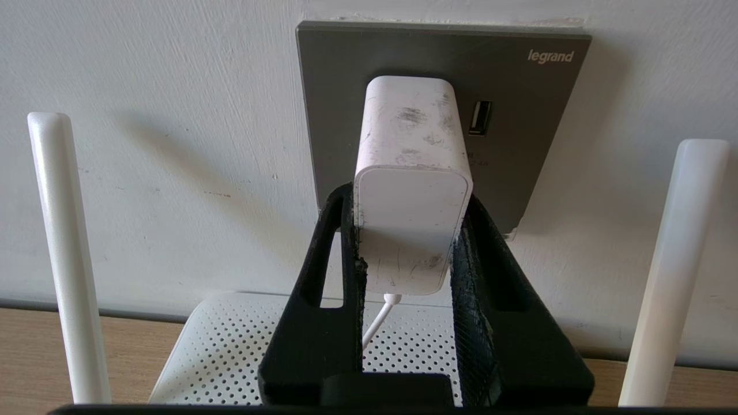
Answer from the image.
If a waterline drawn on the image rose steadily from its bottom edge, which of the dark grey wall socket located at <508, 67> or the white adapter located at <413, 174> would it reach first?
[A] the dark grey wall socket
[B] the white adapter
[B]
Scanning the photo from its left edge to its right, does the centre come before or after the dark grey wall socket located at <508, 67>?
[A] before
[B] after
[A]
